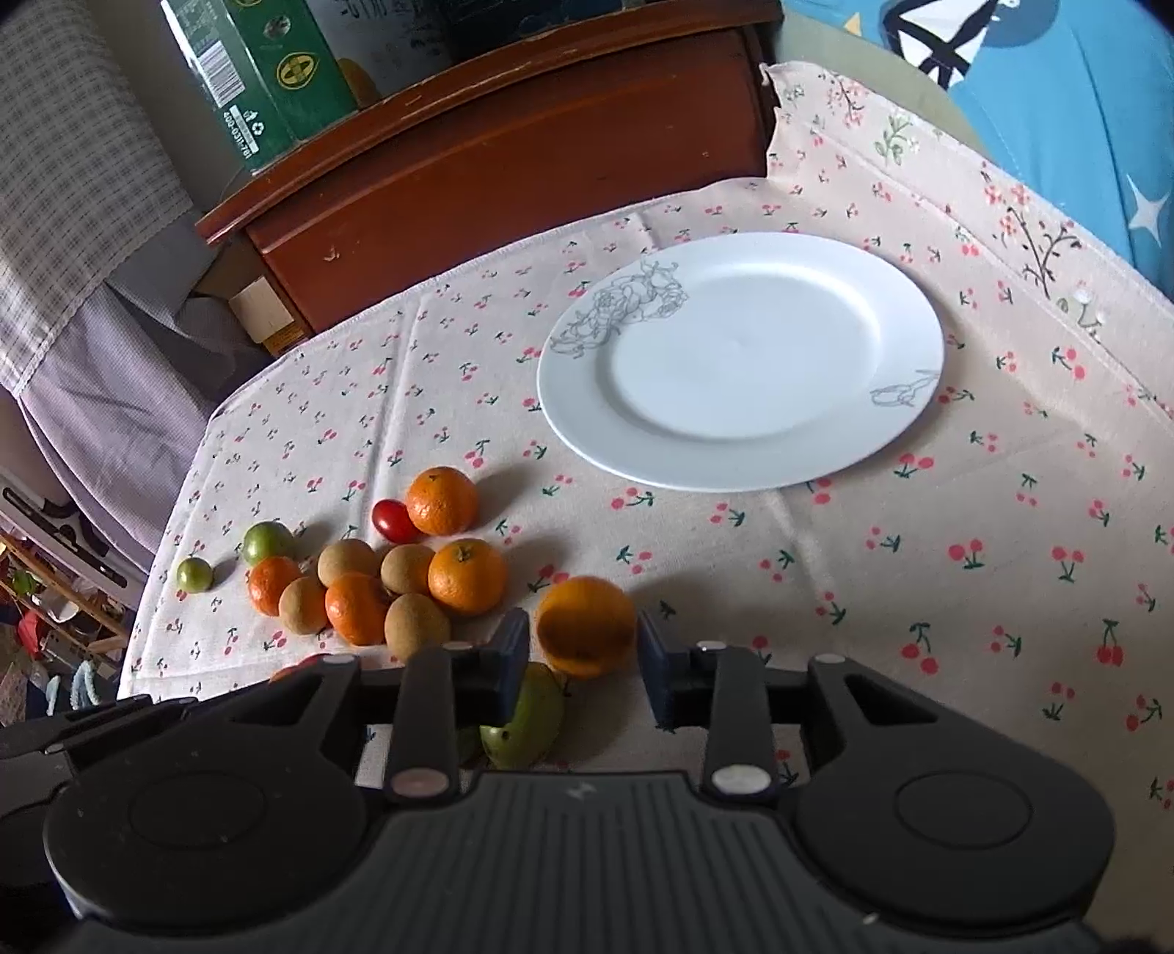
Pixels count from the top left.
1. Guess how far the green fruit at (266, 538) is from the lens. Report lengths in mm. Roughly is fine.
267
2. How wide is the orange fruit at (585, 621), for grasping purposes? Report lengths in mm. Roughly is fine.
29
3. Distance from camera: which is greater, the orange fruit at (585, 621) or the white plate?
white plate
